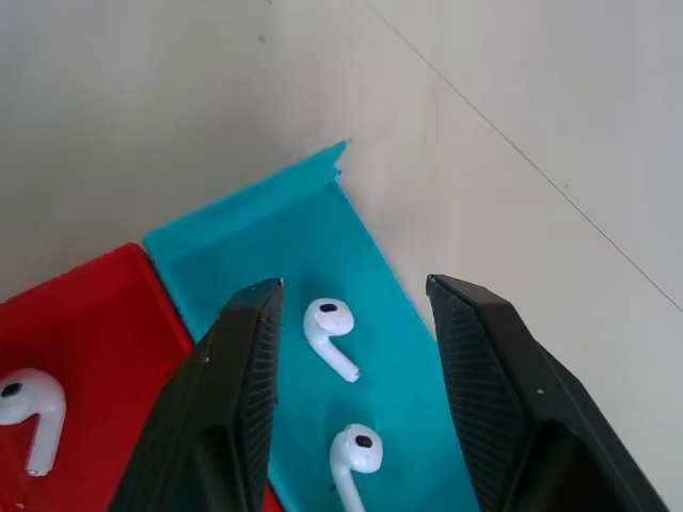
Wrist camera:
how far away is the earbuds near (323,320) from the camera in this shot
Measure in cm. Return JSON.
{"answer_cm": 14.7}

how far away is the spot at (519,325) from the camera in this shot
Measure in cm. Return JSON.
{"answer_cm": 7.0}

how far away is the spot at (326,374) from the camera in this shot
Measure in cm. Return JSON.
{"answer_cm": 15.4}

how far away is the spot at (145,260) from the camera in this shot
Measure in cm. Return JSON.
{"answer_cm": 14.0}

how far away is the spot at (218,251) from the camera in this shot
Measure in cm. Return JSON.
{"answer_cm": 15.5}

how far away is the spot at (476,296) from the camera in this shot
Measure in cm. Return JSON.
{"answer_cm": 8.0}

